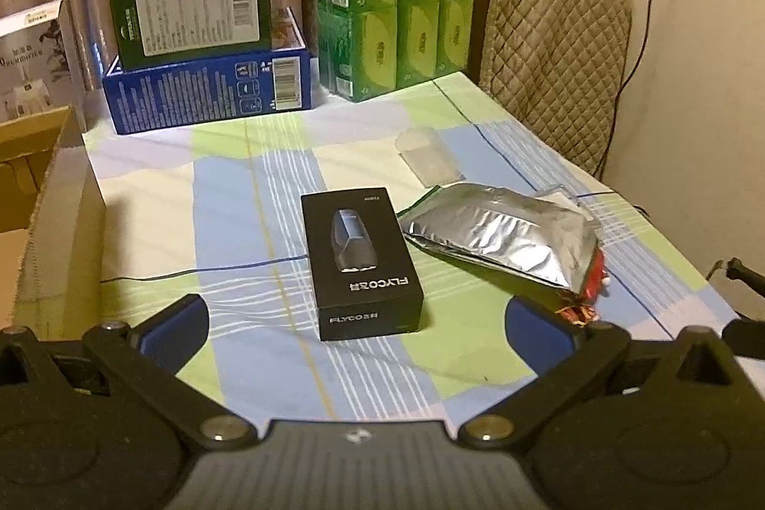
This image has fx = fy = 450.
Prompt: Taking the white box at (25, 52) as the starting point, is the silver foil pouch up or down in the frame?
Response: down

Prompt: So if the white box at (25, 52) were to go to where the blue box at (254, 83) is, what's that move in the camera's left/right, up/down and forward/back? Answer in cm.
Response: right by 30.1; down by 3.9; forward by 11.9

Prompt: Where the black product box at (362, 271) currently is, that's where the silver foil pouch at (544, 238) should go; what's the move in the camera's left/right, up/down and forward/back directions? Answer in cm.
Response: left by 15.0; down by 2.1; back by 1.3

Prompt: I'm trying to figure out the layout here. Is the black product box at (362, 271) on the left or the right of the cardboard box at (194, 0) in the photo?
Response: right

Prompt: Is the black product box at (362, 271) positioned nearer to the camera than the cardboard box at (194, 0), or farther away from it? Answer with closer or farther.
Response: closer

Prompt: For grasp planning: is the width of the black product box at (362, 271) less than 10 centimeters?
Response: Yes.

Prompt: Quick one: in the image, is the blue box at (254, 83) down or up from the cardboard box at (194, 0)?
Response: down

